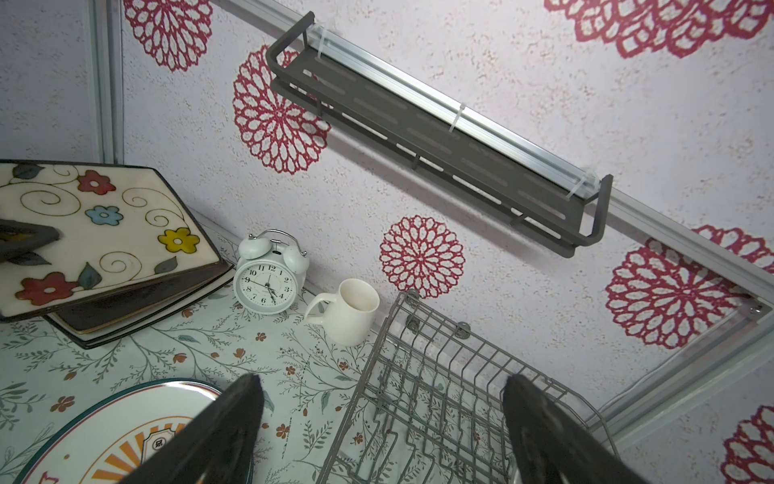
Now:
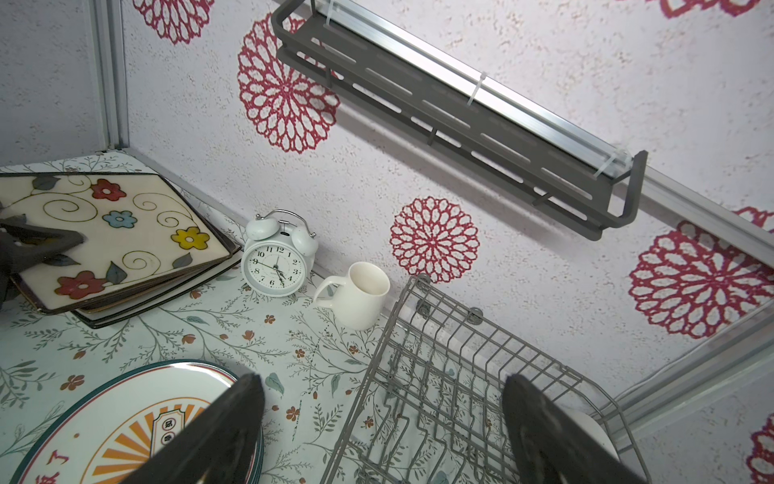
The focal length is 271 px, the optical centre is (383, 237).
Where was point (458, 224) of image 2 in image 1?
[445, 241]
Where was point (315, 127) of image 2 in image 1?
[306, 150]
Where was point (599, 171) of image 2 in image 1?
[571, 192]
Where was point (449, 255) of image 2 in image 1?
[436, 271]
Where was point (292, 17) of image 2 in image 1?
[285, 50]
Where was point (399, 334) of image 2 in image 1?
[389, 349]
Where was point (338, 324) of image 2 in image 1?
[329, 341]
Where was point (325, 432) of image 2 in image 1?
[315, 449]
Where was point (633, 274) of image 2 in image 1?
[608, 288]
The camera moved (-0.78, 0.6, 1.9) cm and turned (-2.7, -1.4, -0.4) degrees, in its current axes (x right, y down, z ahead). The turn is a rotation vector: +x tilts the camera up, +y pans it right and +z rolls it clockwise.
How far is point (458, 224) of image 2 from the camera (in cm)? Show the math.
Same point in image 1: (445, 241)
Lens distortion: small
Corrected for the turn = (445, 241) rotated by (2.7, 1.4, 0.4) degrees = (452, 229)
Shift in x = 452 - 458 = -6 px, too small to triangulate
Depth ≈ 49.3 cm
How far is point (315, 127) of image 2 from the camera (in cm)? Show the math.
Same point in image 1: (306, 150)
Lens distortion: small
Corrected for the turn = (306, 150) rotated by (2.7, 1.4, 0.4) degrees = (313, 136)
Shift in y = 136 - 127 = 9 px, too small to triangulate
Depth ≈ 50.2 cm
